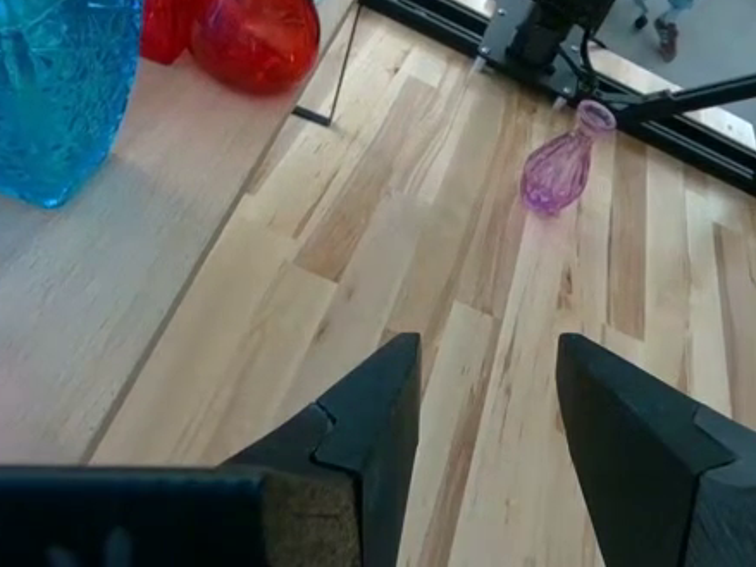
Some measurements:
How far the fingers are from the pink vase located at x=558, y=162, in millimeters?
Approximately 427 millimeters.
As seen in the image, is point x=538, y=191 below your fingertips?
No.
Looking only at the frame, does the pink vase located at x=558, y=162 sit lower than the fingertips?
No.
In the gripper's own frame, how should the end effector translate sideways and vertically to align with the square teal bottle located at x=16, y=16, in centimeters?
Left: 13.7 centimeters; up: 6.8 centimeters.
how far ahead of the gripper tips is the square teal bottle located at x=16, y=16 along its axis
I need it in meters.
Approximately 0.080 meters.
